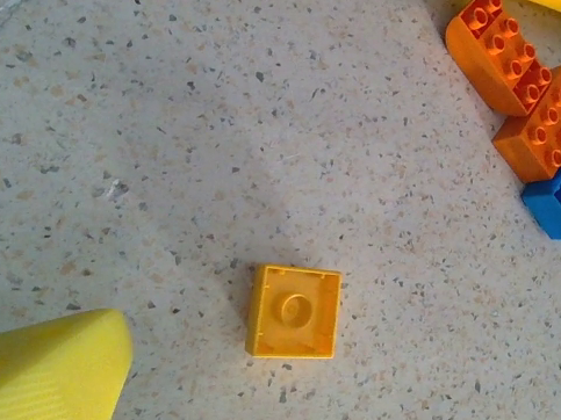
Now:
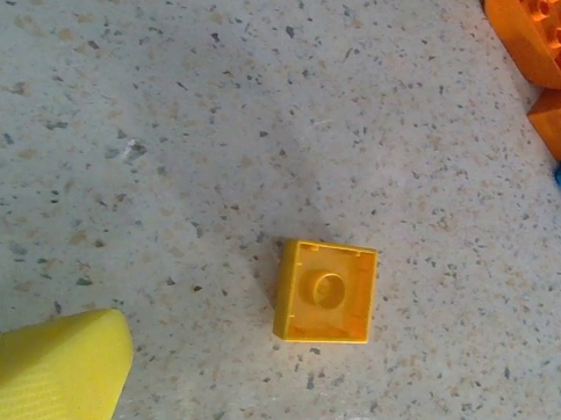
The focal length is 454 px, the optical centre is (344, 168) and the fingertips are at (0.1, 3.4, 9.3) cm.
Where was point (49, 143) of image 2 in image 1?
[43, 185]
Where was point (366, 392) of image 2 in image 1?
[337, 405]
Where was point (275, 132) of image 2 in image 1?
[247, 168]
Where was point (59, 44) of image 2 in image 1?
[52, 99]
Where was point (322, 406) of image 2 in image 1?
[294, 419]
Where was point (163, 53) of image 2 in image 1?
[143, 102]
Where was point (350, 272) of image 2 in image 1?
[317, 293]
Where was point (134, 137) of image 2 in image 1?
[117, 177]
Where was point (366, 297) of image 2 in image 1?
[332, 316]
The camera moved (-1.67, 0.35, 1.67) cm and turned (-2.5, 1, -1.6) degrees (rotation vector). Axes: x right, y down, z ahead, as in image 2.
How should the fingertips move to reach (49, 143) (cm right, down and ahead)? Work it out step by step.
Match in image 1: (43, 185)
Lens distortion: small
Corrected for the turn = (43, 185) rotated by (2.5, -1, 1.6) degrees = (31, 157)
Disparity in x = 31 - 49 = -18 px
Pixels from centre = 31 - 344 = -313 px
Depth = (focal length · move right - pixels from centre · move ahead) / disparity = (454 · (-1.67) - (-313) · 1.67) / (-18) = (-758.18 - (-522.71)) / (-18) = -235.47 / (-18) = 13.1 cm
Right of the camera = (x - centre x) · depth / focal length = (49 - 344) · 13.1 / 454 = -8.5 cm
Down from the camera = (y - centre y) · depth / focal length = (143 - 168) · 13.1 / 454 = -0.7 cm
From the fingertips = (right, down, depth) - fingertips = (-8.5, -0.7, 13.1) - (0.1, 3.4, 9.3) = (-8.6, -4.1, 3.8) cm
Between the fingers? no
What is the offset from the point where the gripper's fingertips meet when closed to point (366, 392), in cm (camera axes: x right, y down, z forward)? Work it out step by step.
Match in image 1: (337, 405)
Lens distortion: small
Corrected for the turn = (337, 405) rotated by (2.5, -1, 1.6) degrees = (323, 380)
Disparity in x = 323 - 366 = -43 px
Pixels from centre = 323 - 344 = -21 px
Depth = (focal length · move right - pixels from centre · move ahead) / disparity = (454 · (-1.67) - (-21) · 1.67) / (-43) = (-758.18 - (-35.07)) / (-43) = -723.11 / (-43) = 16.8 cm
Right of the camera = (x - centre x) · depth / focal length = (366 - 344) · 16.8 / 454 = 0.8 cm
Down from the camera = (y - centre y) · depth / focal length = (392 - 168) · 16.8 / 454 = 8.3 cm
From the fingertips = (right, down, depth) - fingertips = (0.8, 8.3, 16.8) - (0.1, 3.4, 9.3) = (0.7, 4.9, 7.5) cm
Between the fingers? no
